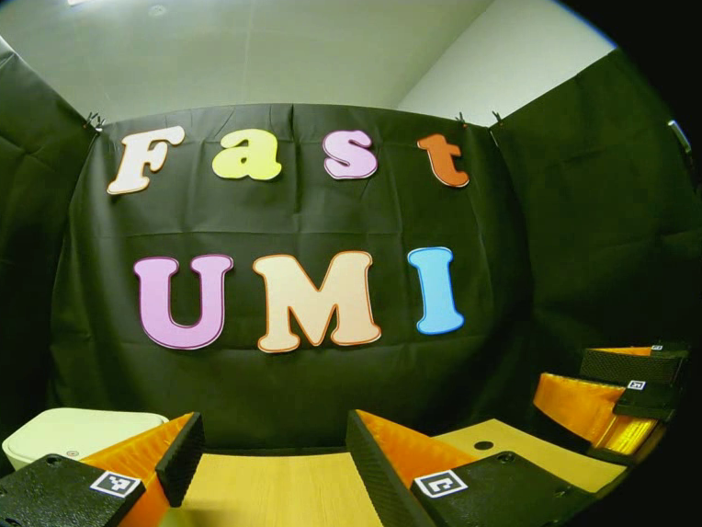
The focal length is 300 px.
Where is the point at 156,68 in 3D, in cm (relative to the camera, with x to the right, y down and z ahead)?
(-122.8, -163.1, 126.1)

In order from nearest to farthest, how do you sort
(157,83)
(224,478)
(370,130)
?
(224,478) → (370,130) → (157,83)

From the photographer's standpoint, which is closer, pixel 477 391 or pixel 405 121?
pixel 477 391

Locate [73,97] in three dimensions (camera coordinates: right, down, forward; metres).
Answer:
(-2.040, -1.615, 1.110)

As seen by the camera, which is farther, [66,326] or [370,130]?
[370,130]

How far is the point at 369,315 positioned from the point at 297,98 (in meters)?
2.033

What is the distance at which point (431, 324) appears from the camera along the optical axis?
811 millimetres

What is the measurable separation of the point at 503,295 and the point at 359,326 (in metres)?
0.480

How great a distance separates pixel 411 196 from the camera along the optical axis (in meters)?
0.913

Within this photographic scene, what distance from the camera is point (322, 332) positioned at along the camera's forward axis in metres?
0.777

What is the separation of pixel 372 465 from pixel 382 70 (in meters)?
2.326

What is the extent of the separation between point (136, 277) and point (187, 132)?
2.043ft

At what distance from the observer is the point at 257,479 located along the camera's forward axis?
440 millimetres

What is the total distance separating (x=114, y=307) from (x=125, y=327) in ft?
0.269

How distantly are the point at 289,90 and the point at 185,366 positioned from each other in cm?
218.4

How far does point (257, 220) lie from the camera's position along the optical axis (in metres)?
0.809

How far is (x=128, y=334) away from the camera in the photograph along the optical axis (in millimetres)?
650

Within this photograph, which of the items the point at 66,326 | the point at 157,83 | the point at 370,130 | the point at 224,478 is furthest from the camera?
the point at 157,83

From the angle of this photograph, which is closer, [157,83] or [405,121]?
[405,121]

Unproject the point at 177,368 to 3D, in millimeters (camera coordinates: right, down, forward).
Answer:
(-476, 345, 668)

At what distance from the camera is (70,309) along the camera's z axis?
1.966 feet

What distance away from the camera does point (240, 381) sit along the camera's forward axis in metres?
0.702

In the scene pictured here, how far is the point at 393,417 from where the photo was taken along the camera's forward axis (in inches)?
29.47
